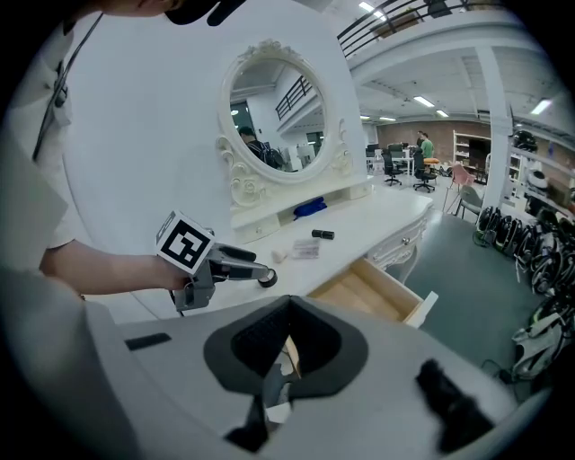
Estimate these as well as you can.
how far is it the point at [200, 286] to the point at [406, 185]
Measure in cm. Number only.
493.6
Determine whether the point at [247, 261] is positioned farther from the camera than the point at [230, 216].
Nope.
Give the depth of the point at [298, 228] relative to the camera. Measure in cm. Number only.
52.7
Which has the larger depth value, the point at [394, 167] or the point at [188, 277]?
point at [394, 167]
How far does the camera sit from the point at [406, 185] (cm)? Number only.
322.9
Estimate the distance from the camera to the point at [200, 286]. Measure in cm. Number only.
18.0
